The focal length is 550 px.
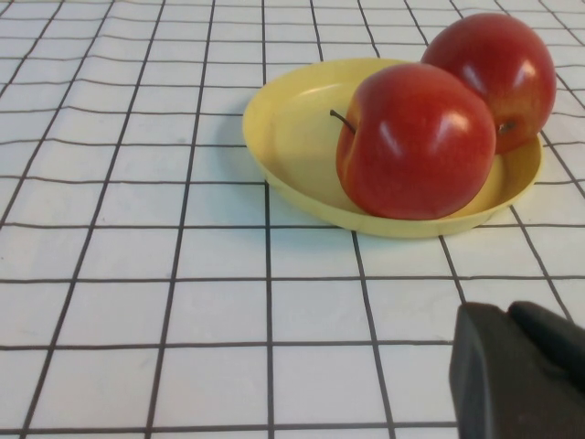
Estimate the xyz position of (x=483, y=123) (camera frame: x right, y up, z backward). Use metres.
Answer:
(0.093, 0.049, -0.265)

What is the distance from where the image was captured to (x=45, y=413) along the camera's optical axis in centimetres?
22.1

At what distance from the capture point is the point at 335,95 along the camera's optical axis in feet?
1.329

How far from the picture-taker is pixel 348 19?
518mm

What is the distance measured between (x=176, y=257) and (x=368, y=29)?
318 millimetres

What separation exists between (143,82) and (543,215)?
294 mm

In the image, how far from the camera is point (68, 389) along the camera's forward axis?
229mm

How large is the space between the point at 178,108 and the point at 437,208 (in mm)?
207

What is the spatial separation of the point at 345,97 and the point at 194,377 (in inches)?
9.75

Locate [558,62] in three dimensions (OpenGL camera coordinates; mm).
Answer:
(224, 137, -463)

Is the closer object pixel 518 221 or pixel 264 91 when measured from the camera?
pixel 518 221

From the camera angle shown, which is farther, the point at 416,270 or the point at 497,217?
the point at 497,217

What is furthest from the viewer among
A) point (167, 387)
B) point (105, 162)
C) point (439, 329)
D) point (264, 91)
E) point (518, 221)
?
point (264, 91)

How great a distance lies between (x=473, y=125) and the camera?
261mm

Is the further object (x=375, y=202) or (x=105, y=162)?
(x=105, y=162)

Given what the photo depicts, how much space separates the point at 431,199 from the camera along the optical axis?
27.1cm

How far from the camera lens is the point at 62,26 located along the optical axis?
0.490 metres

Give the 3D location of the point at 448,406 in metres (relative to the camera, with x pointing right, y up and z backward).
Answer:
(0.065, -0.073, -0.228)

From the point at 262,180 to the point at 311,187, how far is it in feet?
0.099

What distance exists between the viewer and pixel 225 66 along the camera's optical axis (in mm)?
444

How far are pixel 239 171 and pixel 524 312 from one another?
0.253 metres

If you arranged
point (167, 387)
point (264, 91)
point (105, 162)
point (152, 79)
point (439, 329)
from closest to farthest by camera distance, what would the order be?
point (167, 387), point (439, 329), point (105, 162), point (264, 91), point (152, 79)

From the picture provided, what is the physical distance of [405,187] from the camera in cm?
26.7
